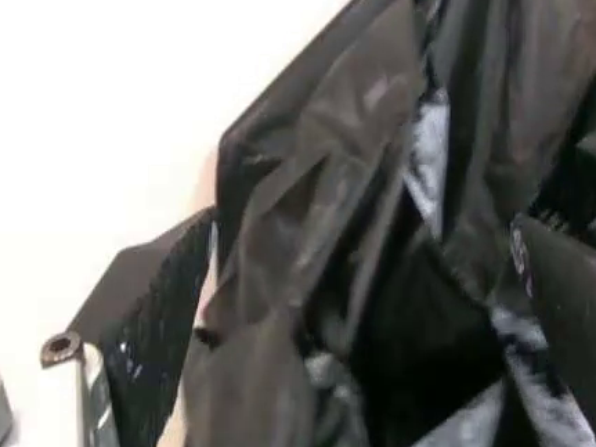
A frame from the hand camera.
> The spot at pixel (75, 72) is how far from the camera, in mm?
The camera is 229 mm from the spot at pixel (75, 72).
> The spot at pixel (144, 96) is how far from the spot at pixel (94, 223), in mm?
It comes to 59 mm.
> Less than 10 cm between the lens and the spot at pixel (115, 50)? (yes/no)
No.
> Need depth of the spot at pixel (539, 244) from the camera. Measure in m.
Approximately 0.12 m.
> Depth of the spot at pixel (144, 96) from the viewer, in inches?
It's 9 in away.
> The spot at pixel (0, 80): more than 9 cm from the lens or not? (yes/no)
Yes.
